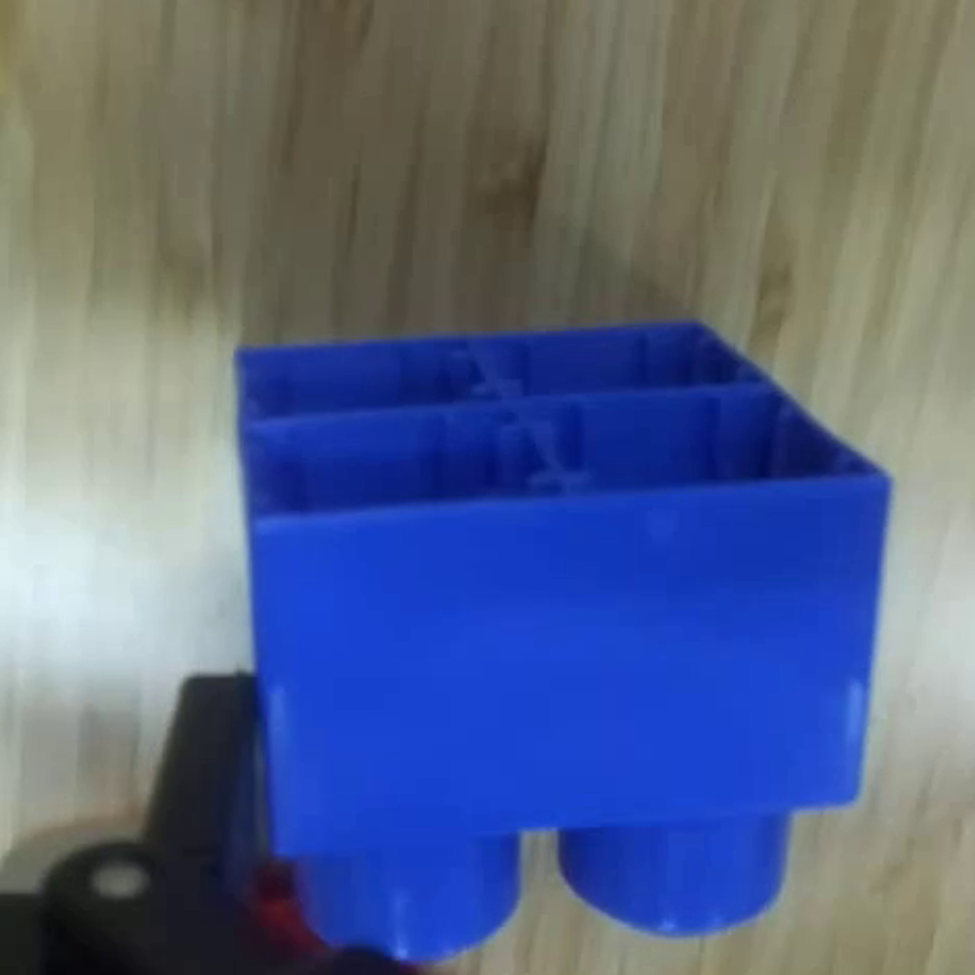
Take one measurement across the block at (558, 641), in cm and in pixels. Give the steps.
Actual size ≈ 5.9 cm
Opposite edges: (257, 659), (877, 622)
Apparent size = √((877 - 257)² + (659 - 622)²) = 621 px
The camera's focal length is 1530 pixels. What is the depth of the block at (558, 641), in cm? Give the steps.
Depth = focal length · actual size / apparent size = 1530 · 5.9 / 621 = 14.5 cm
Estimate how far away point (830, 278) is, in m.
0.204
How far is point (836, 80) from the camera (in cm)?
19.4
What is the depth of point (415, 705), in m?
0.144
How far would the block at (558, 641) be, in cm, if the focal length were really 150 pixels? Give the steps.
Depth = focal length · actual size / apparent size = 150 · 5.9 / 621 = 1.4 cm
